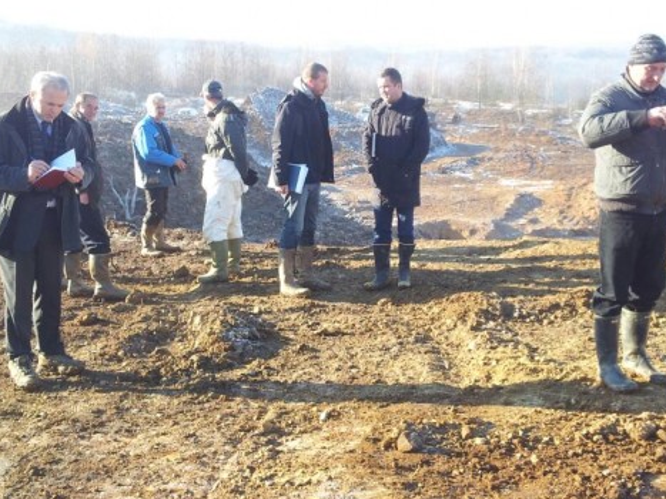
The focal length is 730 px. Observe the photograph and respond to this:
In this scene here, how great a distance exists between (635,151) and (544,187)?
1813 cm

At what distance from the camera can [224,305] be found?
241 inches

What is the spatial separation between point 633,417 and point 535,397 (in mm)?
607

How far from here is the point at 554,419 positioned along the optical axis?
3968mm

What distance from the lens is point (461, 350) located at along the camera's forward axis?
5.35 m

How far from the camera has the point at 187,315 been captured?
6.19m

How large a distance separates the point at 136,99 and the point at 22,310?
49755 millimetres

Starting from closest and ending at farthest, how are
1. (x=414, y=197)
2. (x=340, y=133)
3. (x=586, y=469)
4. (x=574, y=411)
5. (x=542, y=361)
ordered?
(x=586, y=469)
(x=574, y=411)
(x=542, y=361)
(x=414, y=197)
(x=340, y=133)

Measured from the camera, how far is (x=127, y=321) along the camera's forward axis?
20.4 ft

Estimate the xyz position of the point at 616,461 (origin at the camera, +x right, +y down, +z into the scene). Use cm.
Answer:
(134, 100, 344)

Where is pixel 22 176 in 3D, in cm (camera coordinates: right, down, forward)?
(-185, -44, 443)

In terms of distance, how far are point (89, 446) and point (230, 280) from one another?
11.9ft

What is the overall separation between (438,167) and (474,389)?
21.6 metres

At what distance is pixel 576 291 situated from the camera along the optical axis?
20.8 feet

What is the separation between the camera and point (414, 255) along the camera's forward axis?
29.4ft

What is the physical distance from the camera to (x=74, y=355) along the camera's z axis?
17.6ft

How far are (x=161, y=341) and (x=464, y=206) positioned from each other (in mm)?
14200

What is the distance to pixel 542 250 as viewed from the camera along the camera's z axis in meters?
8.69

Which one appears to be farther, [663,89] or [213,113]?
[213,113]

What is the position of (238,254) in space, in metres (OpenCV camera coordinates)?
(-0.99, 0.05, 7.75)

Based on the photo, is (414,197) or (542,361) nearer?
(542,361)

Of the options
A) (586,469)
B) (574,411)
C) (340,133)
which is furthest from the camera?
(340,133)
